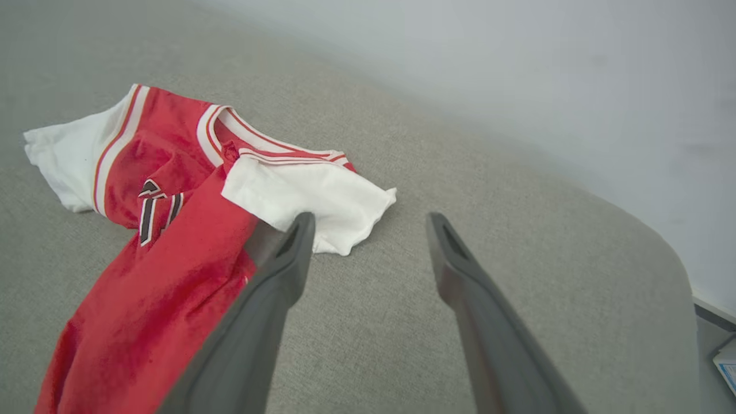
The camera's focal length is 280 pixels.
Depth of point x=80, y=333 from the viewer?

The camera is 20.4 centimeters from point x=80, y=333.

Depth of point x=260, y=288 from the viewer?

The camera is 7.4 centimeters from point x=260, y=288.

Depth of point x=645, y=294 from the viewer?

The camera is 28.6 centimeters from point x=645, y=294.

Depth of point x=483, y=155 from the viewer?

The camera is 34.7 centimeters from point x=483, y=155.

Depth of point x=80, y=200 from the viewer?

The camera is 24.9 centimeters from point x=80, y=200.

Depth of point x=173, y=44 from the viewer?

The camera is 37.3 centimeters from point x=173, y=44.

